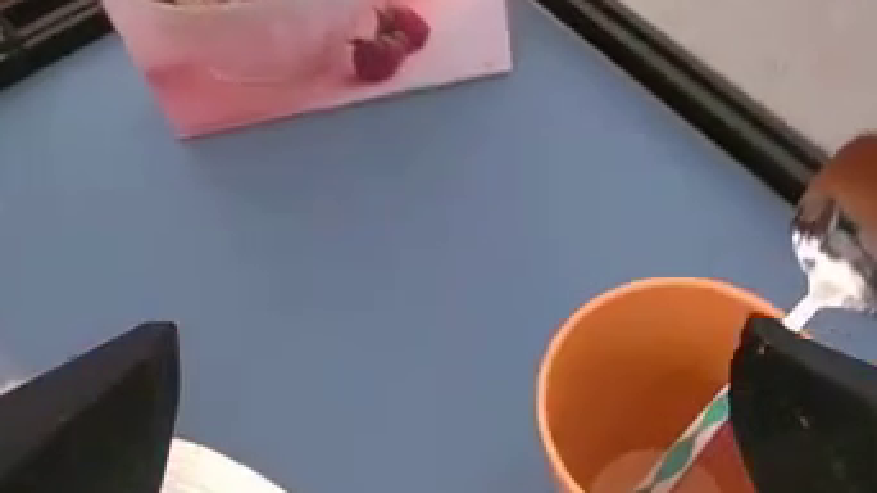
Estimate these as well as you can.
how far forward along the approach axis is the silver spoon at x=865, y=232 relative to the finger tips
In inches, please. Approx. 3.6 in.
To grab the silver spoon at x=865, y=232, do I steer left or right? Looks like right.
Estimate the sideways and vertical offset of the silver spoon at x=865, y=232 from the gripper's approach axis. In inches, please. Go 4.4 in to the right and 0.8 in down.
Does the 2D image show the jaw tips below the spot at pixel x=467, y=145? Yes.
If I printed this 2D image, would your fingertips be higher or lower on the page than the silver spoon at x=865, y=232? In the 2D image, the fingertips appear lower than the silver spoon at x=865, y=232.
